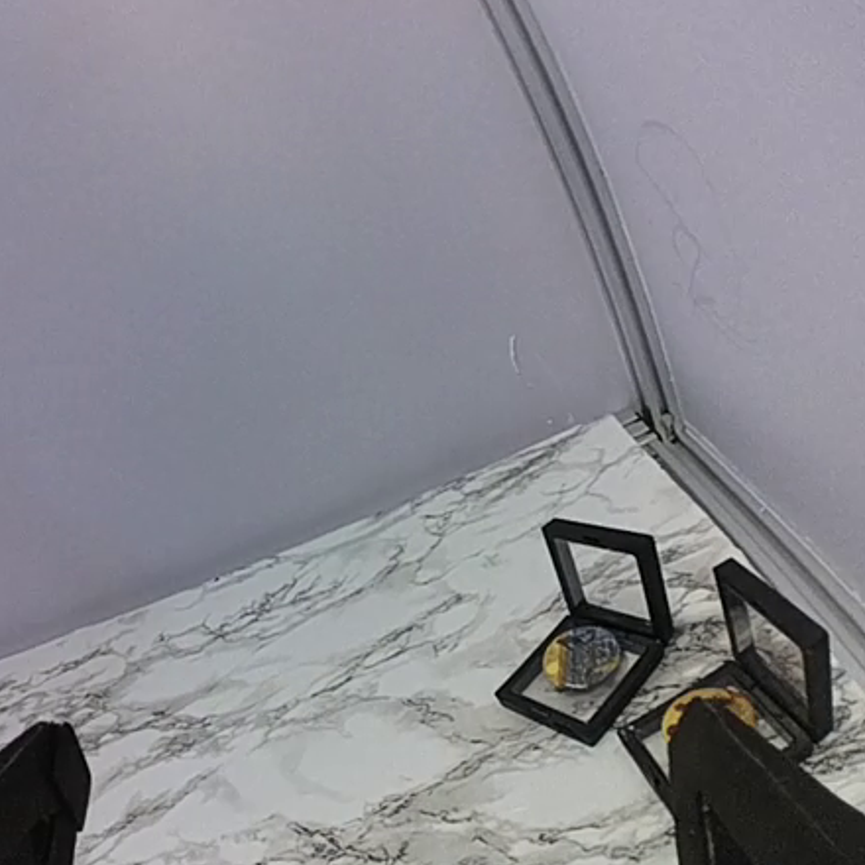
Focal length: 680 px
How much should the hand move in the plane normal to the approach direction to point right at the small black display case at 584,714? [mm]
You'd move 117 millimeters right and 185 millimeters down.

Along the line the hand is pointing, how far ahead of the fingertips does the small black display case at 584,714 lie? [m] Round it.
It's 0.16 meters.

